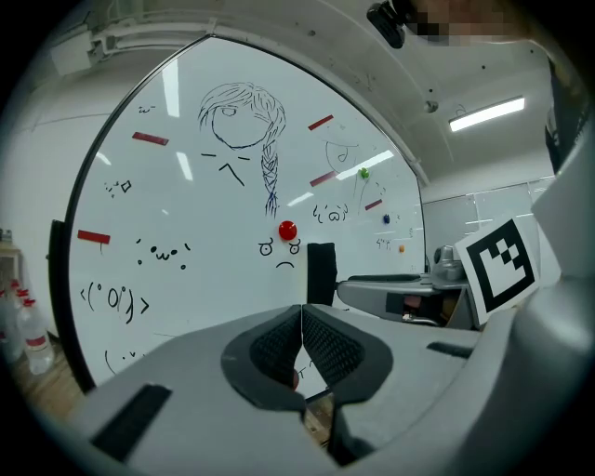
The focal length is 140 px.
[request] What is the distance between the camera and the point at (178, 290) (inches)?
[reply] Estimated at 5.3 inches.
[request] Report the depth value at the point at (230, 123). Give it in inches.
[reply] Roughly 6.9 inches from the viewpoint.
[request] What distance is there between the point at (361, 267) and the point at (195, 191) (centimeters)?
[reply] Looks like 34.0 centimeters.
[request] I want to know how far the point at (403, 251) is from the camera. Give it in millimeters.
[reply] It's about 448 millimeters away.
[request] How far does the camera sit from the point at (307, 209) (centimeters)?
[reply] The camera is 23.8 centimeters from the point at (307, 209).
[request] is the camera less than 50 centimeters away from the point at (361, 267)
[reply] Yes.
